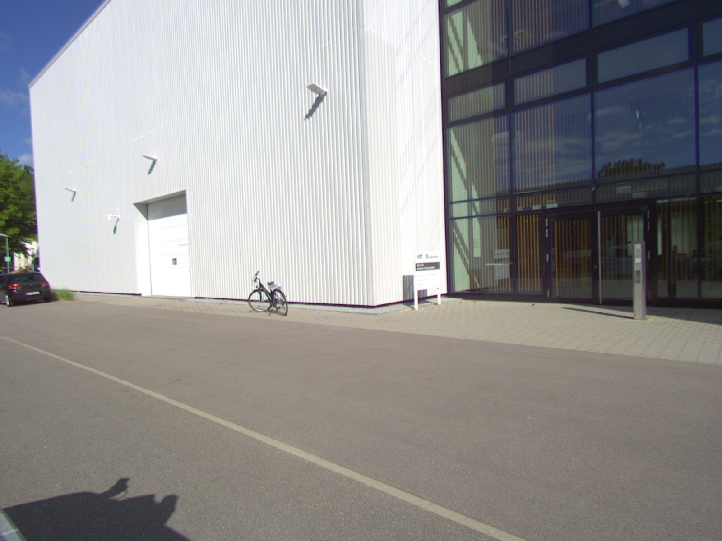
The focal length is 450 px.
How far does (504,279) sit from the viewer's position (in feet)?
53.1

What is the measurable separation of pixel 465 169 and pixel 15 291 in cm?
1974

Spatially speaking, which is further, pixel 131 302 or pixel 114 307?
pixel 131 302

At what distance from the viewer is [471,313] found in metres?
11.0

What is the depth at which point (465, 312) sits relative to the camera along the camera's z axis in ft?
36.2

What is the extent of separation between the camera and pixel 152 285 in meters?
21.3

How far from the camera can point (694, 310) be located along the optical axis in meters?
10.3

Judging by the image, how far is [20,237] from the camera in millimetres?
43760

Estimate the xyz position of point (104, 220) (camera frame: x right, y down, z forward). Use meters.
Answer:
(-13.66, -2.61, 23.14)

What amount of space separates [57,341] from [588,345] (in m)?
10.5

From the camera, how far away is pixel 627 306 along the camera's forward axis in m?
11.2

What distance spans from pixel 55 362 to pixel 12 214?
44.4m

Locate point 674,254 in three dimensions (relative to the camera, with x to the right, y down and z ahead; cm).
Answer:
(727, -36, 1102)

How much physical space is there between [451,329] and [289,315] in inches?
189

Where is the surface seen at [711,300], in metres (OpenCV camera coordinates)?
(7.81, 0.66, 10.63)

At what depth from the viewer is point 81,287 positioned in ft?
84.6

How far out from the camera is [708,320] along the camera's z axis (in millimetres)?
8783

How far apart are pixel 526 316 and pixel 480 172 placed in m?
5.29

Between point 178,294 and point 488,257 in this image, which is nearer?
point 488,257

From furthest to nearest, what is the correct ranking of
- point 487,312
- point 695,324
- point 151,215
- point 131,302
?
point 151,215 → point 131,302 → point 487,312 → point 695,324

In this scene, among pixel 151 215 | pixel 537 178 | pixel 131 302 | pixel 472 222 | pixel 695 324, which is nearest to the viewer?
pixel 695 324

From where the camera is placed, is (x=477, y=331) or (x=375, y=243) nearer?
(x=477, y=331)

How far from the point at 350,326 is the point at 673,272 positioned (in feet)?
25.1
